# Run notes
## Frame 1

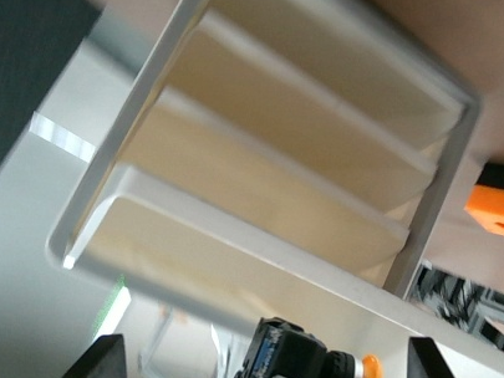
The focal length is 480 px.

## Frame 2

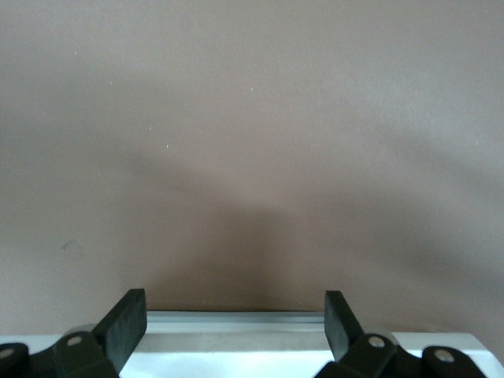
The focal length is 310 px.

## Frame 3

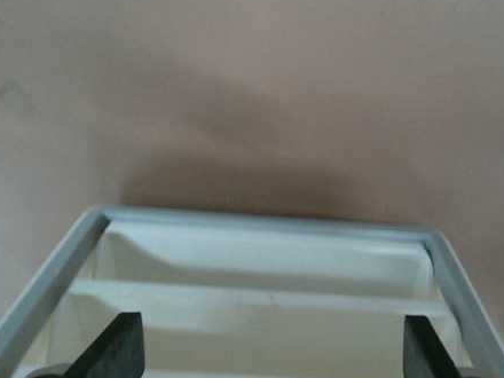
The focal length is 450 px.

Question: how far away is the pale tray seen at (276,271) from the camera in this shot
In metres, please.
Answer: About 0.361m

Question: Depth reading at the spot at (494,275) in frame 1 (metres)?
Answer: About 1.132m

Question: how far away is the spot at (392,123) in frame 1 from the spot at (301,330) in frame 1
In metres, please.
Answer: About 0.231m

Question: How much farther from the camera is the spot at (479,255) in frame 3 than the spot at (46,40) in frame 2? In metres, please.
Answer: 0.058m

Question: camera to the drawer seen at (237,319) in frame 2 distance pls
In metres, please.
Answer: About 0.383m

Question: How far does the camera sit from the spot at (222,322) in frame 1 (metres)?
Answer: About 0.371m

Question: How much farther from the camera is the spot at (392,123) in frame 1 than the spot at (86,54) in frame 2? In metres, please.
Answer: 0.148m

